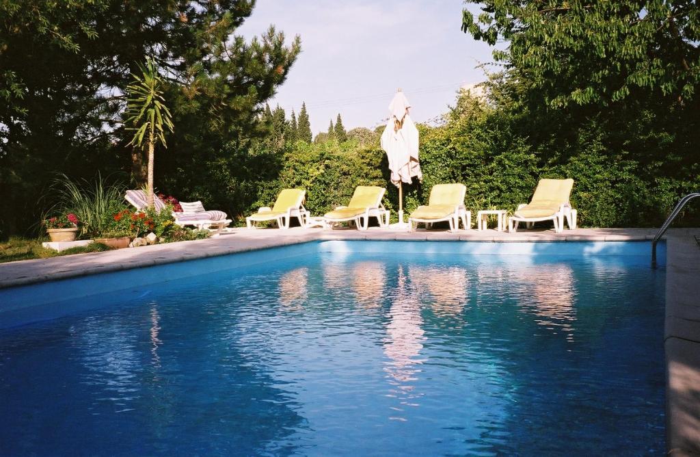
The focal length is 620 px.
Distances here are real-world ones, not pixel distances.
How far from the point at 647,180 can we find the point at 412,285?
6023 mm

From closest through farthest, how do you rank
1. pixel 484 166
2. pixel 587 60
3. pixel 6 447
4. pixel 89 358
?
1. pixel 6 447
2. pixel 89 358
3. pixel 587 60
4. pixel 484 166

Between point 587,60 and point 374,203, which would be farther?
point 374,203

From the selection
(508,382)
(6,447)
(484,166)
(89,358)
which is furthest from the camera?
(484,166)

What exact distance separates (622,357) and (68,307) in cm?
510

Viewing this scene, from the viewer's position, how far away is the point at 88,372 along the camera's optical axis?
401 centimetres

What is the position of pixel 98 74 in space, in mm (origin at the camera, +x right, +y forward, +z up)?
(-4941, 12180, 3023)

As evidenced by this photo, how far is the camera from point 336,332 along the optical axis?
488 cm

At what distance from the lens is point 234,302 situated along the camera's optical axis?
634 cm

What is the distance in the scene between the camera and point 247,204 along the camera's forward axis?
47.2ft

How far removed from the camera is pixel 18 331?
539 cm

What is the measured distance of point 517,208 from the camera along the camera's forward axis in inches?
448

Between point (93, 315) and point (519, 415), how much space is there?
4.44 m

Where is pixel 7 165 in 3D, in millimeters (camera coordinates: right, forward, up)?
(-6388, 11570, 1178)

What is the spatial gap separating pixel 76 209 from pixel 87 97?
2684 mm

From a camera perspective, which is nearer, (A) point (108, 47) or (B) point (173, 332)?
(B) point (173, 332)

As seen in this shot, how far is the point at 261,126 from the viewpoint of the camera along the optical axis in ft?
43.0

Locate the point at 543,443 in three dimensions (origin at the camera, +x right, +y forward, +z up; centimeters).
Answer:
(85, 272, -94)

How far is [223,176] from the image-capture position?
1388cm

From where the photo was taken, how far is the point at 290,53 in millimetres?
12898

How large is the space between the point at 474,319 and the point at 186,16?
10099 mm

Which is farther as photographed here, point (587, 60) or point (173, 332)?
point (587, 60)

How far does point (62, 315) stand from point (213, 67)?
7078 mm
